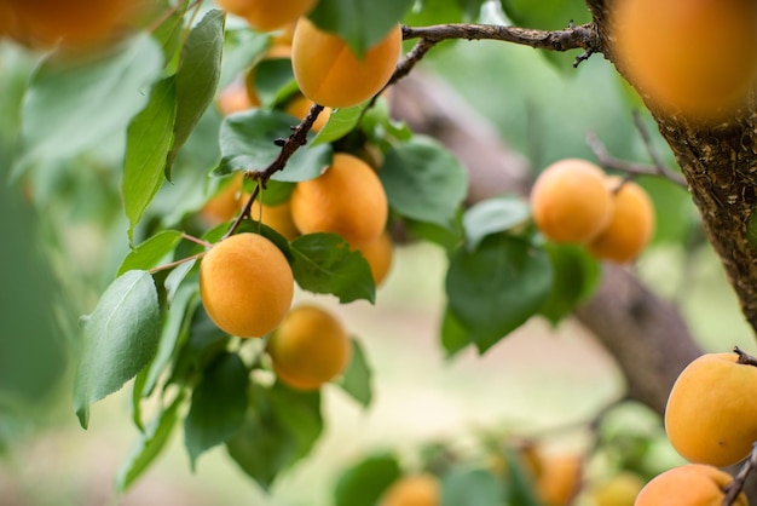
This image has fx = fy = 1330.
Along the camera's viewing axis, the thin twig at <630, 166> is 0.814 m out.
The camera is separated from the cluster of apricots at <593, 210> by 0.740 m.
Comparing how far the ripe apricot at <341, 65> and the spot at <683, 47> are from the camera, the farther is the ripe apricot at <341, 65>.
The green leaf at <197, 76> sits 0.541 m from the camera.
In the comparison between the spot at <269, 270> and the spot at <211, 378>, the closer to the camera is the spot at <269, 270>.
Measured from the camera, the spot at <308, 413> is 0.751 m away.
